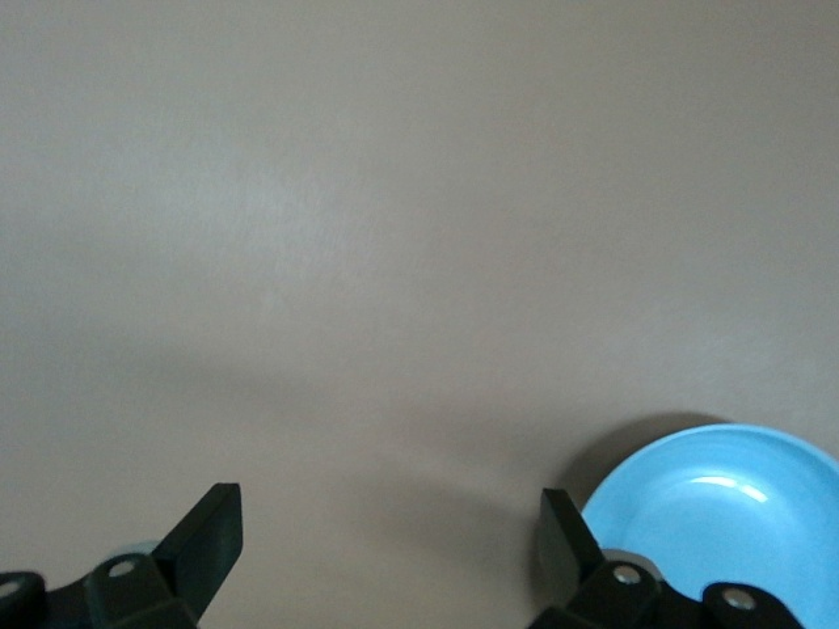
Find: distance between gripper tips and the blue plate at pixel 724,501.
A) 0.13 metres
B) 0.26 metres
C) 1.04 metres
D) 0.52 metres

B

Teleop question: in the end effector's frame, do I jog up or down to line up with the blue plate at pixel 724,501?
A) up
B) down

B

